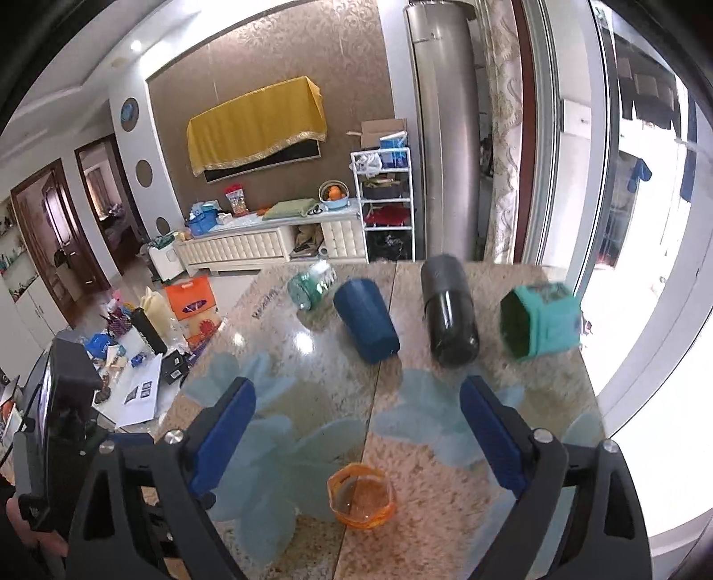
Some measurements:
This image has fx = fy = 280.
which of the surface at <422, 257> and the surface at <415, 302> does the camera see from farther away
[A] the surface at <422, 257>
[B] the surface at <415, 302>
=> A
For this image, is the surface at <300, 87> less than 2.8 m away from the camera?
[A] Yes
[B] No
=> A
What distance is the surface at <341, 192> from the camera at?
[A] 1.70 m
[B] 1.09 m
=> A
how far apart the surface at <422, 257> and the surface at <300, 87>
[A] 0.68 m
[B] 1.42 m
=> B
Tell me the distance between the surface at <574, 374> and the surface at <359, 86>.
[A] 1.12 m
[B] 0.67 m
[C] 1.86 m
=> C
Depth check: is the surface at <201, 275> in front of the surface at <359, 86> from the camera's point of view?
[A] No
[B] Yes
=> A
